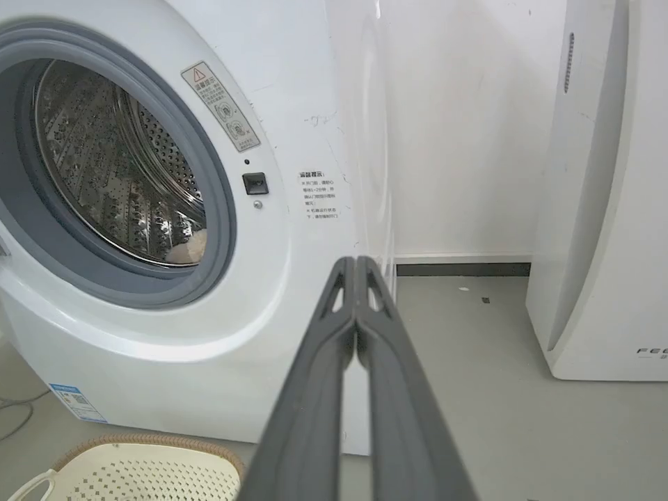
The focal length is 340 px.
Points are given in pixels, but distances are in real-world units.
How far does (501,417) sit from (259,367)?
43.7 cm

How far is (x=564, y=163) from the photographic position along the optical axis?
0.508 meters

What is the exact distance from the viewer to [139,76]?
0.304m

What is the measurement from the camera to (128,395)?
579 mm

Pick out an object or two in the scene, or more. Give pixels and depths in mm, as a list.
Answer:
- white appliance [643,209]: 406 mm

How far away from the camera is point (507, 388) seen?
0.632 metres

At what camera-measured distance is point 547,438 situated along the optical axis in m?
0.544

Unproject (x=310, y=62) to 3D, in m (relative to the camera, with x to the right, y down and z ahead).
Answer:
(-0.018, -0.141, 0.256)

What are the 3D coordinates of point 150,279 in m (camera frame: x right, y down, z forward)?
(-0.271, 0.043, 0.514)

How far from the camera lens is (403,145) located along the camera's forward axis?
2.527ft

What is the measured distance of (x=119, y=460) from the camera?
19.92 inches

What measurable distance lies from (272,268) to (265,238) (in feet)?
0.129

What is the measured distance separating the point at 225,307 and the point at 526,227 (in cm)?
71.5

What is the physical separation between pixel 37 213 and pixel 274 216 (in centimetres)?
36.7

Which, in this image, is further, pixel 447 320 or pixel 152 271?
pixel 447 320

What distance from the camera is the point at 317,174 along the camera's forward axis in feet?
0.989

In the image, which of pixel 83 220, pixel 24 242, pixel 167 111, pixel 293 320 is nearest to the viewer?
pixel 167 111

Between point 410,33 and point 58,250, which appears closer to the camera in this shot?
point 58,250
